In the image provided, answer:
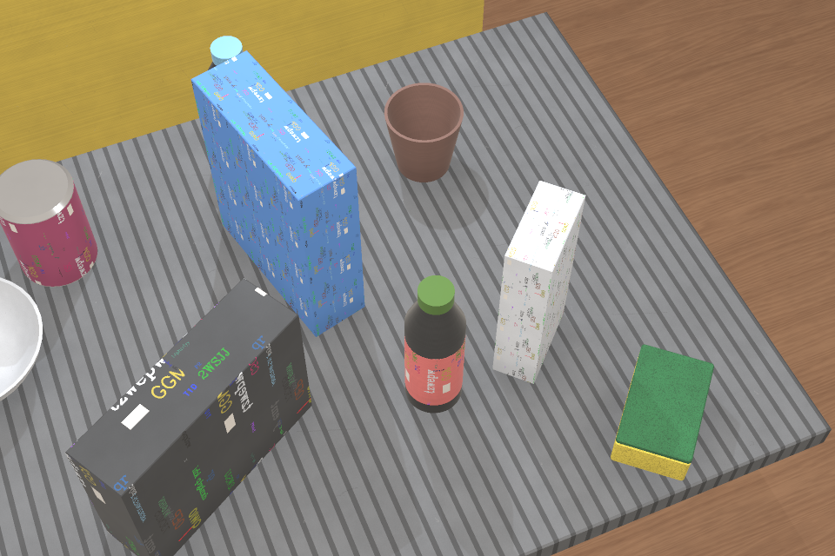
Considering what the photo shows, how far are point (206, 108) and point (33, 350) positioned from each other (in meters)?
0.28

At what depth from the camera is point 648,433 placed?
3.421 feet

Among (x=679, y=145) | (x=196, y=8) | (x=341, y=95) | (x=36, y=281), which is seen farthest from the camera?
(x=679, y=145)

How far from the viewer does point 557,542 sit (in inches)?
40.69

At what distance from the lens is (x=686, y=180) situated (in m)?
2.14

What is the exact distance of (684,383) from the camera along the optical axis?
1.07 metres

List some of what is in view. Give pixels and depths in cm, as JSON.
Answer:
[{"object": "can", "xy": [46, 222], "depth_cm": 109.1}, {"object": "bottle", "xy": [434, 347], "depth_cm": 100.5}]

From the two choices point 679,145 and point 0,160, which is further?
point 679,145

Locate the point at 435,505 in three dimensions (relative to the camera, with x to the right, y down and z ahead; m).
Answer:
(0.015, 0.195, 1.050)

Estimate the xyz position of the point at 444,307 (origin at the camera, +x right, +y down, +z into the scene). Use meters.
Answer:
(0.022, 0.023, 0.976)

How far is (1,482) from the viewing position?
1.06m

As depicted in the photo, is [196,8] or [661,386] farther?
[196,8]

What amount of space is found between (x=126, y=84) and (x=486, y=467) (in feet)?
2.27

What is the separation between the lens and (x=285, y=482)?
1061mm

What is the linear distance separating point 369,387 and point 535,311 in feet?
0.61

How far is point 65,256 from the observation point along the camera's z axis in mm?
1139

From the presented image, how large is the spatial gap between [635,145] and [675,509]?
72.2 cm

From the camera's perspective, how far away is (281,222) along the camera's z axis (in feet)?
3.42
